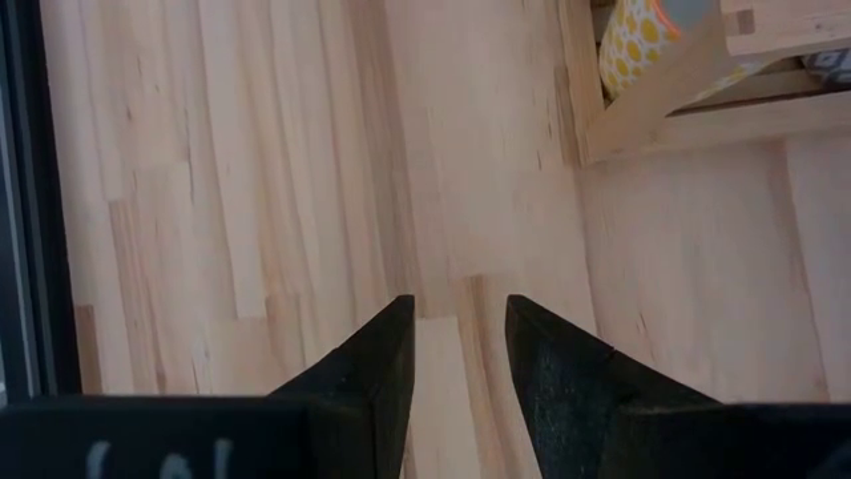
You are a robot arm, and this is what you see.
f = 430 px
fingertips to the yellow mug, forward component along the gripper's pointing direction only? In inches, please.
5.1
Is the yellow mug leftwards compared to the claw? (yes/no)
No.
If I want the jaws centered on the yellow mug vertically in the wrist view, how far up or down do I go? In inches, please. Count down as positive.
-3.3
